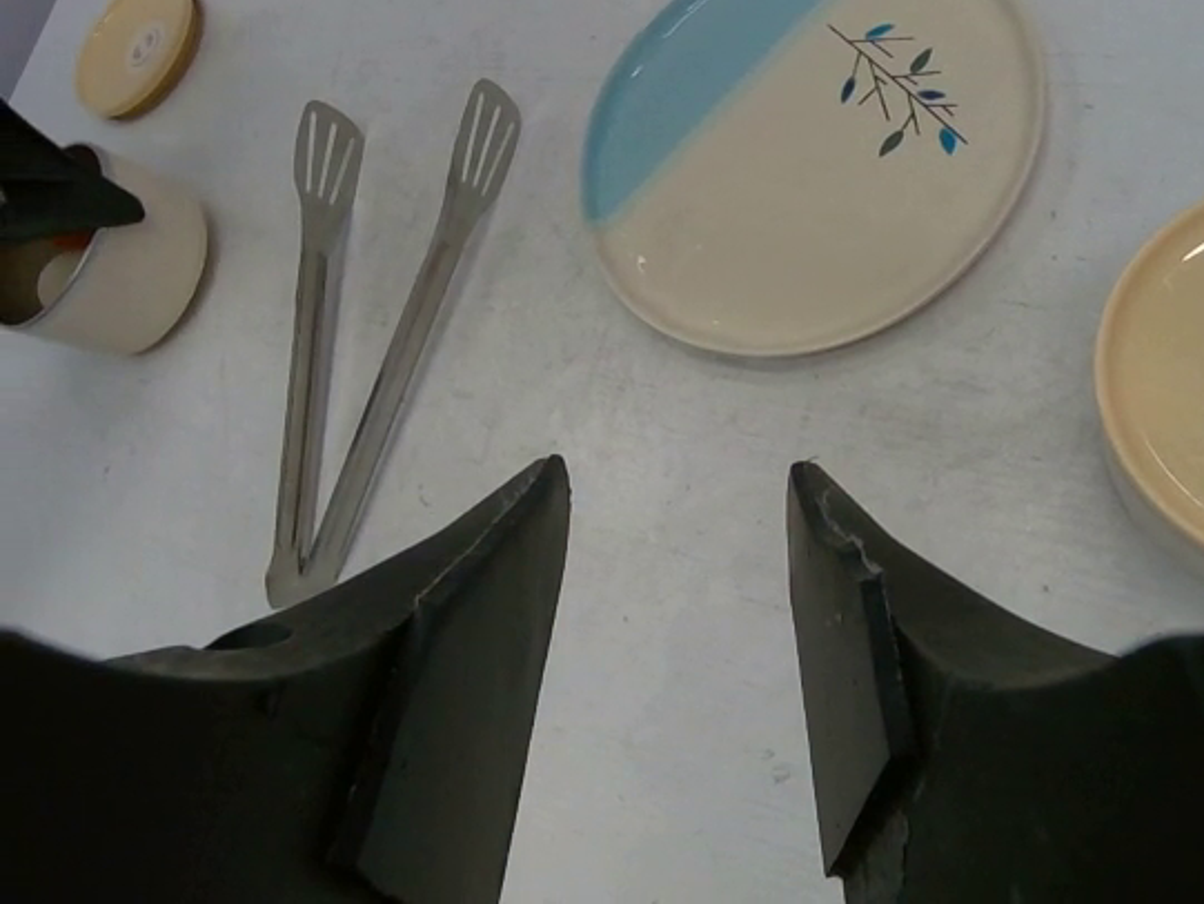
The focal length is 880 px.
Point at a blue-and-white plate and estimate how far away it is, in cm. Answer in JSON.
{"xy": [813, 136], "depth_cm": 37.8}
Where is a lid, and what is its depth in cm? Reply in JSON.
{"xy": [136, 56], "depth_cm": 61.8}
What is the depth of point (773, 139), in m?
0.386
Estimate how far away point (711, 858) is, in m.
0.315
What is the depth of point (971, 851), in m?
0.056
